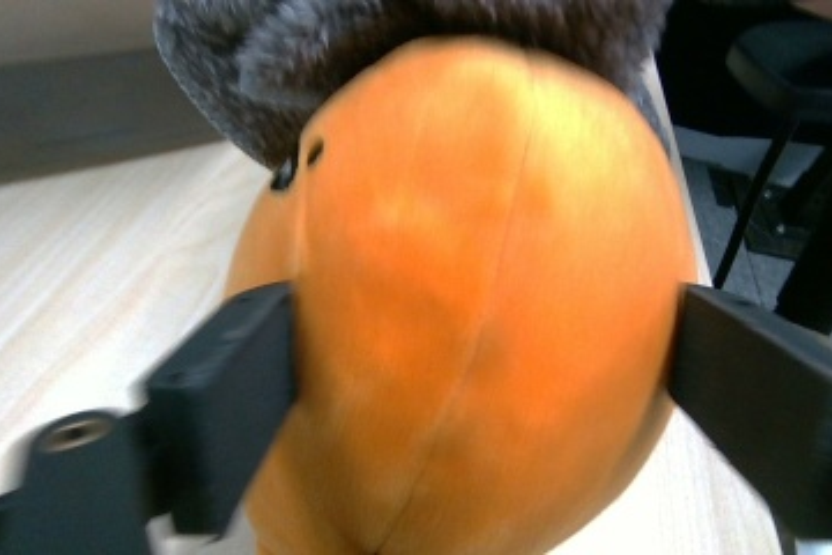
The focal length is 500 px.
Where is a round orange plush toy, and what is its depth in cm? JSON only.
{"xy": [470, 232], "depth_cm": 7.7}
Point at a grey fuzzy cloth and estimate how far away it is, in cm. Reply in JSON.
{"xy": [260, 54], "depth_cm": 11.6}
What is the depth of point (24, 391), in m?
0.180
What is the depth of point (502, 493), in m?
0.076
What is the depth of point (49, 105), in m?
0.288
